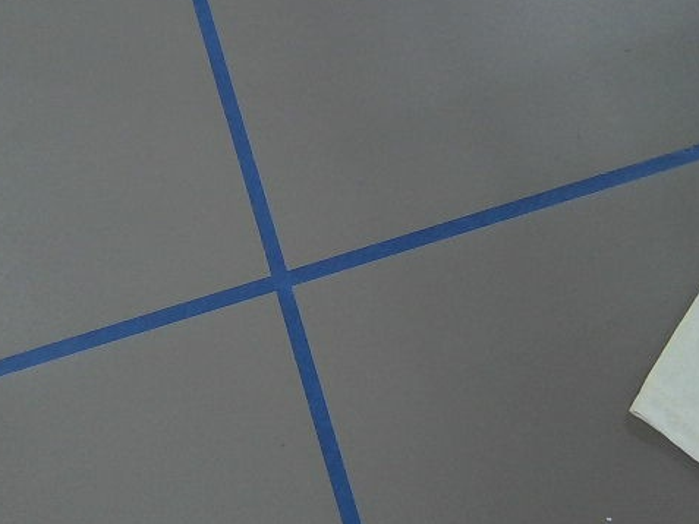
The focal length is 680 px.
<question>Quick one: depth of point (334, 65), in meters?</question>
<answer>0.451 m</answer>
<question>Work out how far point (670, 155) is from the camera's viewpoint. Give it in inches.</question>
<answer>17.0 in</answer>
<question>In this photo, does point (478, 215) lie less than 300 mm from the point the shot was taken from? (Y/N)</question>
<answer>N</answer>
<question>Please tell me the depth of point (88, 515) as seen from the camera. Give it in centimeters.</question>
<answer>38.6 cm</answer>
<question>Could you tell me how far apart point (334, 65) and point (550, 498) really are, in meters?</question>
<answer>0.297 m</answer>
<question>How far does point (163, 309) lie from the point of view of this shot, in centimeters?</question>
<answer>41.3 cm</answer>
